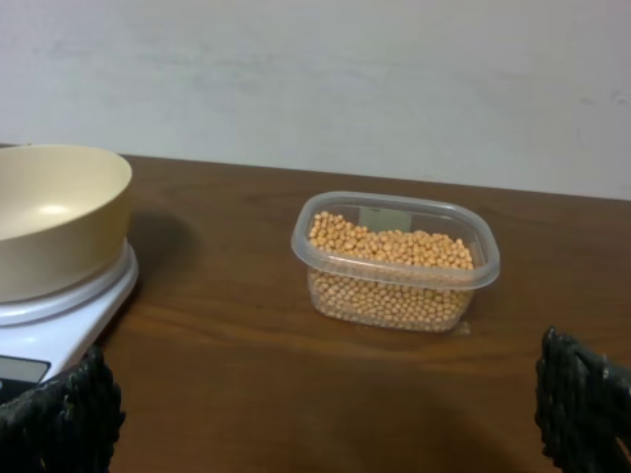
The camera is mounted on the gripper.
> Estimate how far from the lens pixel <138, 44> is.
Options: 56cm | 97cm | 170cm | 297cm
56cm
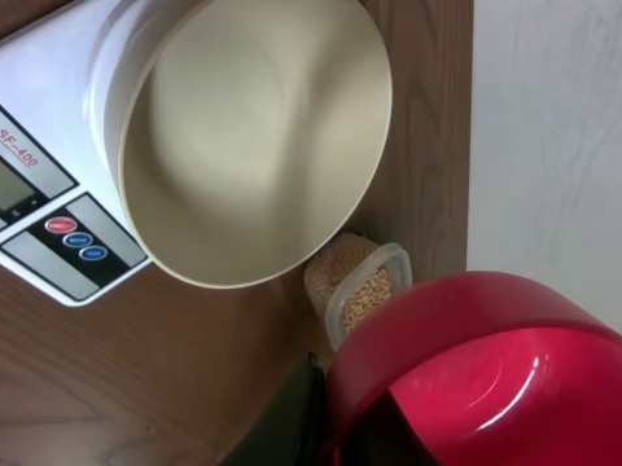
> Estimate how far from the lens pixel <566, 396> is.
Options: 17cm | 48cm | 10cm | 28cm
10cm
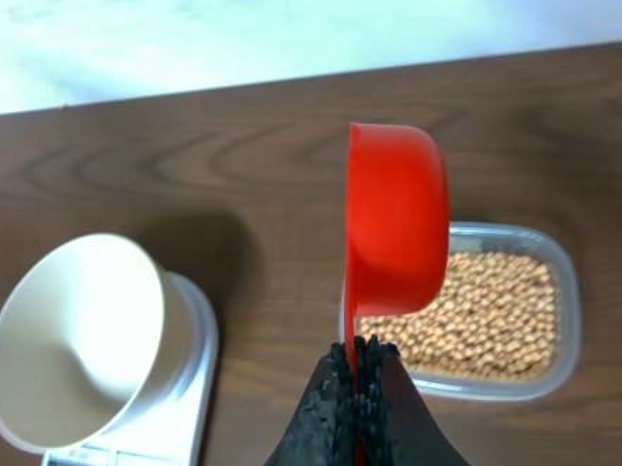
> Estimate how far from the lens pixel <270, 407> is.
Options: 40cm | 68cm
40cm
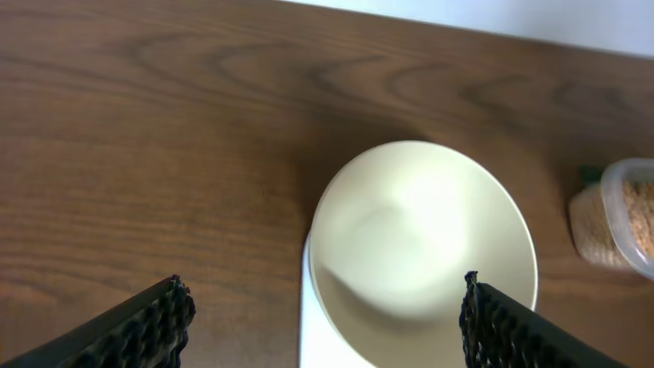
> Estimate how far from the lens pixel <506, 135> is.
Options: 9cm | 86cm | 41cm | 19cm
41cm
